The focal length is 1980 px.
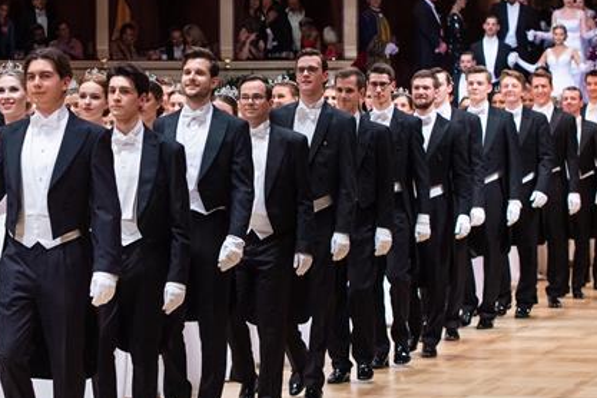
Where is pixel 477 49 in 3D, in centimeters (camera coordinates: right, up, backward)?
(223, 187, -2487)

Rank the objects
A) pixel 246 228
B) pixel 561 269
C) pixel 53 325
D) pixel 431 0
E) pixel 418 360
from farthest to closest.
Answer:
pixel 431 0, pixel 561 269, pixel 418 360, pixel 246 228, pixel 53 325

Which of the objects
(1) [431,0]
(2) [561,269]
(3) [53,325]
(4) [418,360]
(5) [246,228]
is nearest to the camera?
(3) [53,325]

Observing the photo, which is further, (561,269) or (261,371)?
(561,269)

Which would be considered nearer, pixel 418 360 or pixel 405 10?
pixel 418 360

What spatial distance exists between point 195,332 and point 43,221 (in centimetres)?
341

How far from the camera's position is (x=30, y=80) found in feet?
26.3

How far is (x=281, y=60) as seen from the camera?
26683mm

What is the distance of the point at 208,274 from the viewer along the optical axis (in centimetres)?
984

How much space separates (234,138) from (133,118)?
0.86 m

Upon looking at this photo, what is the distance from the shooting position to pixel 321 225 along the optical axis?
36.6 feet

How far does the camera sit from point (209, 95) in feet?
32.7

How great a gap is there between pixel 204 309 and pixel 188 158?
77 centimetres

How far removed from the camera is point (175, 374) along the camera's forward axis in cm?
989

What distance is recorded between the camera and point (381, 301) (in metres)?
12.7

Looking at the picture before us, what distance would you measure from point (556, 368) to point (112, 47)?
15099 millimetres

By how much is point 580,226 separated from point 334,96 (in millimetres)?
6247

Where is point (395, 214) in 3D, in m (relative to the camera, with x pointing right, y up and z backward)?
(0.63, -0.10, -12.84)

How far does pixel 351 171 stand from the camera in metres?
11.2

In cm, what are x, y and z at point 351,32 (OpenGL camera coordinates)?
(73, 231, -2753)

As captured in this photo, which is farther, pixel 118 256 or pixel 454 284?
pixel 454 284

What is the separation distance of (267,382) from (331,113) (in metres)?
1.65

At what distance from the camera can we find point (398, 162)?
12.7 metres
